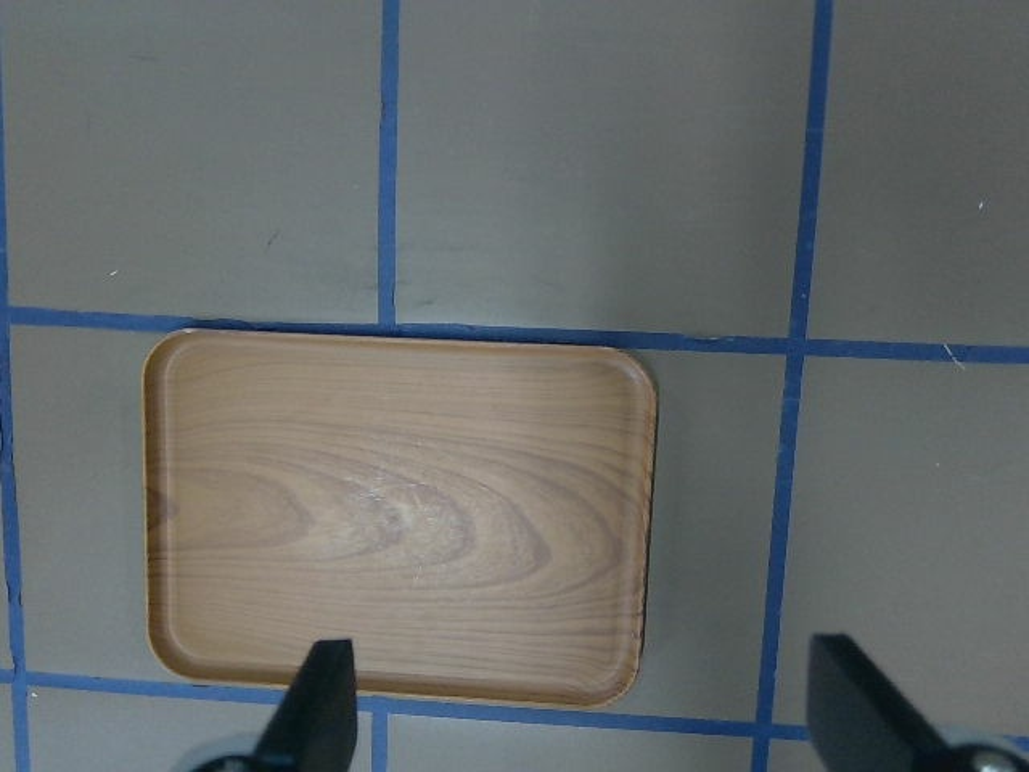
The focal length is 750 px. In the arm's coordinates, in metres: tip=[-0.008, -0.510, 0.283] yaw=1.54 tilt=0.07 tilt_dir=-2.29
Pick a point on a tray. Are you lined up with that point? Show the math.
Tray: pixel (434, 502)
Spot straight below the gripper: (569, 448)
Gap right in the picture ≈ -0.084 m
Gap up in the picture ≈ -0.033 m
Picture right, in the arm's axes = (cos(yaw), sin(yaw)) = (cos(1.54), sin(1.54)) = (0.031, 1.000)
Picture up, in the arm's axes = (-sin(yaw), cos(yaw)) = (-1.000, 0.031)
Move = gap right × picture right + gap up × picture up = -0.084 × (0.031, 1.000) + (-0.033) × (-1.000, 0.031) = (0.030, -0.085) m
Target = tip + move = (-0.008, -0.510) + (0.030, -0.085) = (0.022, -0.595) m
Length of the move = √(0.030² + (-0.085)²) = 0.090 m
Lined up (within 0.02 m)? 0.090 ≥ 0.02, so no
